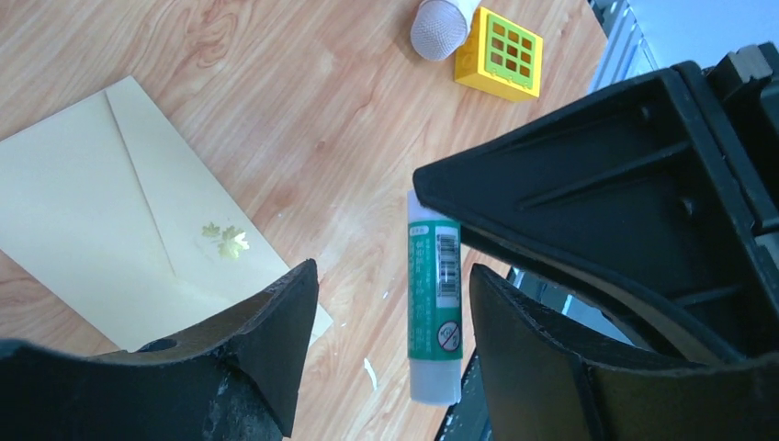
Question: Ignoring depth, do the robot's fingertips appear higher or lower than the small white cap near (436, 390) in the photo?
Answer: higher

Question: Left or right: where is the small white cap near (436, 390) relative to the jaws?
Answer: right

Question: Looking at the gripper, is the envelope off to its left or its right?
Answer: left

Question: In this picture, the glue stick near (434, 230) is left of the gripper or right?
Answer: right

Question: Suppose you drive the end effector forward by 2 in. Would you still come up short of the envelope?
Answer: yes

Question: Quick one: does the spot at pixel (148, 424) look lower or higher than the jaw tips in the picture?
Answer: lower

